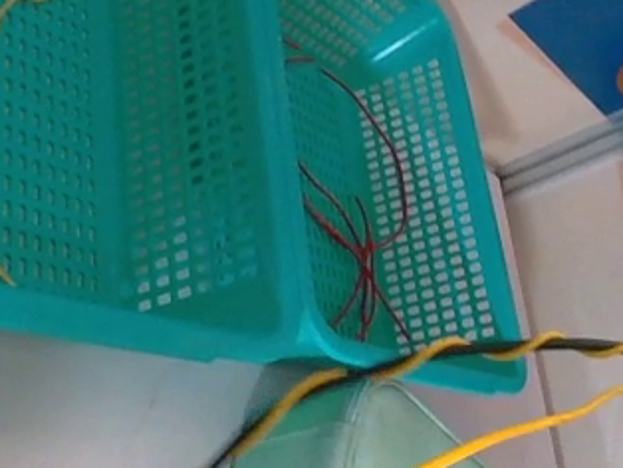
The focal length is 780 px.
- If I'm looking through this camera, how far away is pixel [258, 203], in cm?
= 41.1
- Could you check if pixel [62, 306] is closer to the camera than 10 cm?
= no
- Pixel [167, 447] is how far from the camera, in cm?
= 42.8
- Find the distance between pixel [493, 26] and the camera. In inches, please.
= 31.2
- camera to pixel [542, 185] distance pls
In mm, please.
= 1024
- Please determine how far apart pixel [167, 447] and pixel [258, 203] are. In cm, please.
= 14.7
